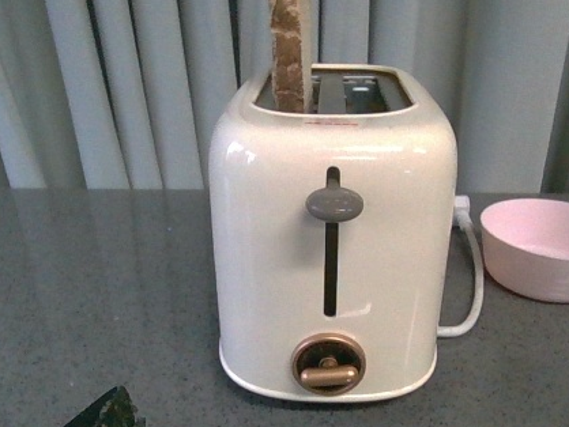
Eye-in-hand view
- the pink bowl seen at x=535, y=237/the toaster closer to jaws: the toaster
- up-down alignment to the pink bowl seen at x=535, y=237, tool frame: 14.1 cm down
